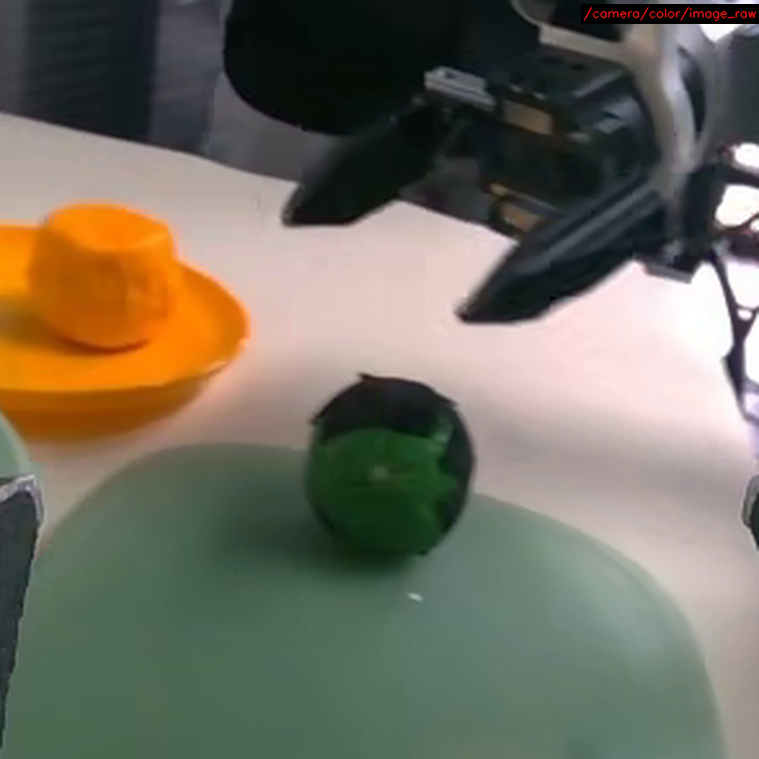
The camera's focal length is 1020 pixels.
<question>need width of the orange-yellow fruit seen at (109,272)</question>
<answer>0.066 m</answer>
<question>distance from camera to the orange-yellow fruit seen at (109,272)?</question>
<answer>0.431 m</answer>
